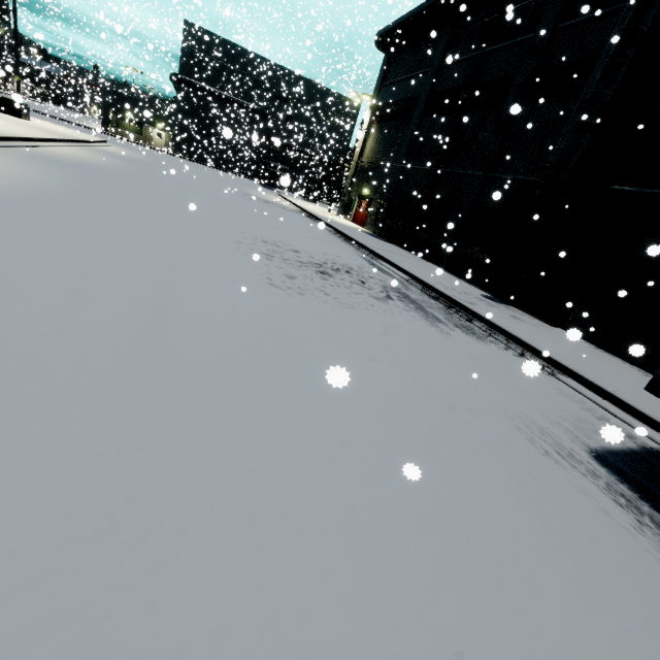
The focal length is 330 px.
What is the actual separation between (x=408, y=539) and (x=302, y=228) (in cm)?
1670

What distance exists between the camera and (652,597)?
279 centimetres

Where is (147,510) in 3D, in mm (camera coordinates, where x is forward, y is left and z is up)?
(2188, 1207, -1200)

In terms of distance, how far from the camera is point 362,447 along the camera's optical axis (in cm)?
340

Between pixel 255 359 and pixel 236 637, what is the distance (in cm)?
289

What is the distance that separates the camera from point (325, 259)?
38.8ft

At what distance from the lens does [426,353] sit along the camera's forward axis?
6.41m

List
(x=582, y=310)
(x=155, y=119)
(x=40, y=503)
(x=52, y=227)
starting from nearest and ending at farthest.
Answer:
(x=40, y=503) → (x=52, y=227) → (x=582, y=310) → (x=155, y=119)

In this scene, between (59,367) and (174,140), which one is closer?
(59,367)

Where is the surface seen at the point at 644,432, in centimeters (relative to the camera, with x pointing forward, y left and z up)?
(509, -485, -158)

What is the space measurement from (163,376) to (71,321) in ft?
4.80

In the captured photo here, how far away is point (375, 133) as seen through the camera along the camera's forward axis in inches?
1067

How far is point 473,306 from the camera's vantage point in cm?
1067

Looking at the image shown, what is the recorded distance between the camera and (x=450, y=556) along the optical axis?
2.58 meters

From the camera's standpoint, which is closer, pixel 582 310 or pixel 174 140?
pixel 582 310

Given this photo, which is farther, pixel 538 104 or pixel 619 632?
pixel 538 104

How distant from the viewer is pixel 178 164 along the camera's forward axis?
3288 centimetres

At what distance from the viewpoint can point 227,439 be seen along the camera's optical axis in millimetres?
2949

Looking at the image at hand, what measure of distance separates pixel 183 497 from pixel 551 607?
281 centimetres

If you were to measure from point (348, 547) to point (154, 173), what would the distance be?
74.9 feet

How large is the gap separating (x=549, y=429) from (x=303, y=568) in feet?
15.0

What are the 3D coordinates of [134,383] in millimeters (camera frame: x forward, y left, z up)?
(3234, 1915, -521)

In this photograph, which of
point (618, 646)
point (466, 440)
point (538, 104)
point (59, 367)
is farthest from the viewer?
point (538, 104)
